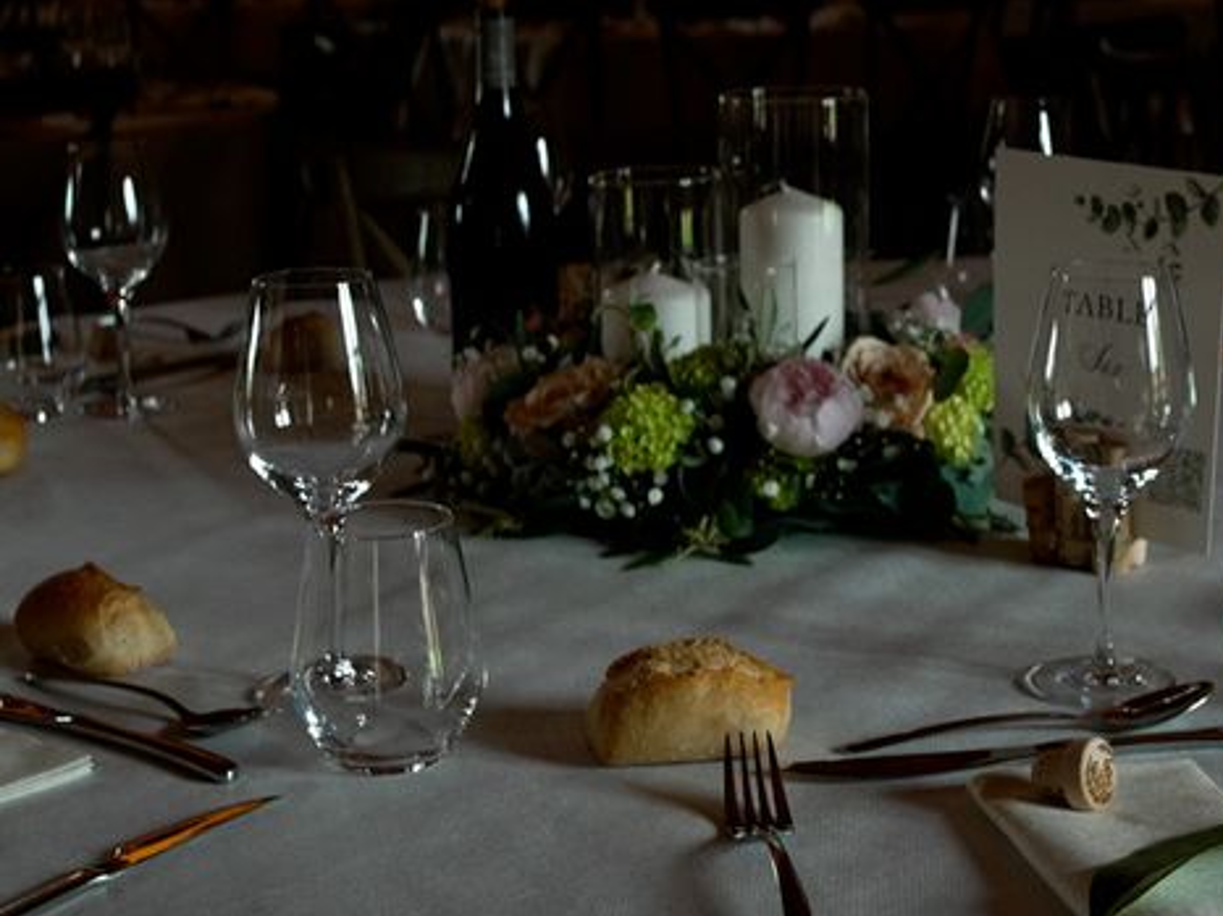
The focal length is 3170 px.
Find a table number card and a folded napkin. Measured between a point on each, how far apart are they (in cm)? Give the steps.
Table number card: at (1114, 229), depth ≈ 173.9 cm
Folded napkin: at (1195, 898), depth ≈ 131.8 cm
Offset in the image plane ≈ 30.3 cm
Depth offset = 173.9 - 131.8 = 42.1 cm
Straight-line distance = sqrt(offset in the image plane^2 + depth offset^2) = sqrt(30.3^2 + 42.1^2) = 51.9 cm
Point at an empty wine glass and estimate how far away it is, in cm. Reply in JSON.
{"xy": [1106, 434], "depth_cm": 154.9}
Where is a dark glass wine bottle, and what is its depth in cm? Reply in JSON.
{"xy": [502, 195], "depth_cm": 214.0}
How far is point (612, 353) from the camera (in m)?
1.85
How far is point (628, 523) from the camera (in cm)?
179.6
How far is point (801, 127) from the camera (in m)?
1.93
